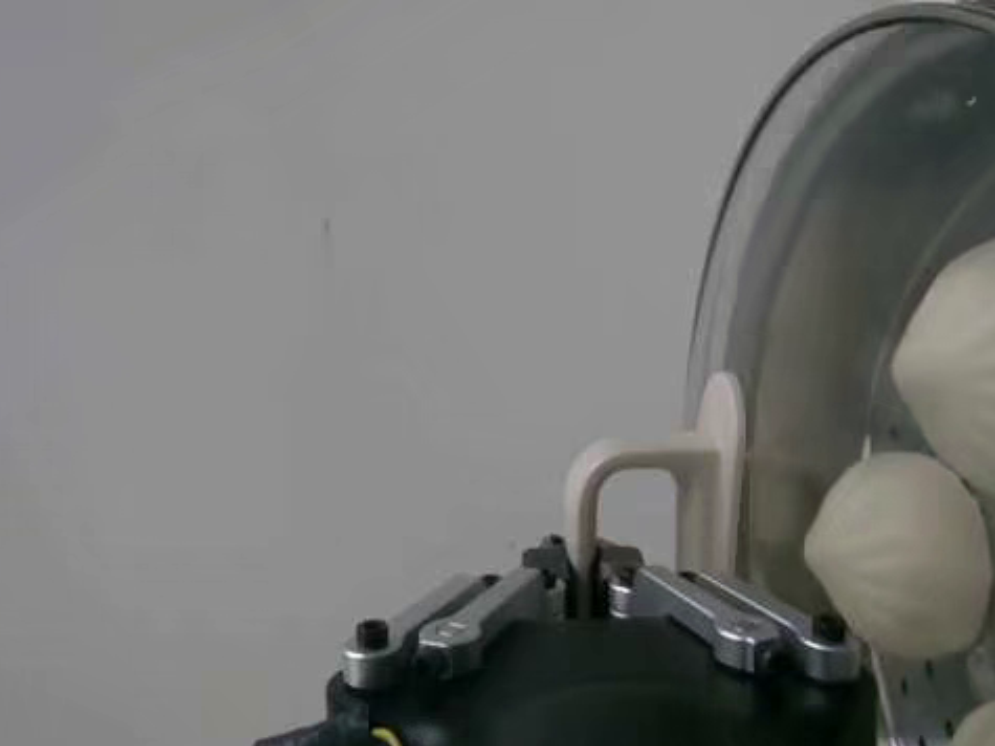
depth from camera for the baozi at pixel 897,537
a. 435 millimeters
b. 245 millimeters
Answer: b
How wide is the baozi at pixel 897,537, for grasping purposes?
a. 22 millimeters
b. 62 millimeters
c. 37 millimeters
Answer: b
